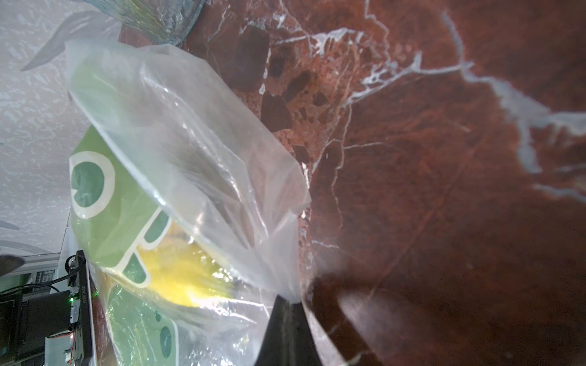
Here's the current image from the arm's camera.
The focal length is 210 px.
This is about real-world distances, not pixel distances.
Euclidean pixel (315, 283)–pixel (115, 272): 121 millimeters
nearer to lens (pixel (463, 38) / pixel (315, 283)): Pixel (463, 38)
pixel (115, 272) camera distance: 126 millimeters
pixel (297, 259)-pixel (480, 227) closer to camera: Pixel (480, 227)
pixel (482, 195) distance from pixel (521, 322): 35 millimeters
measured distance pixel (480, 227) to pixel (463, 38): 61 millimeters
pixel (521, 322) depth (from camera): 59 millimeters
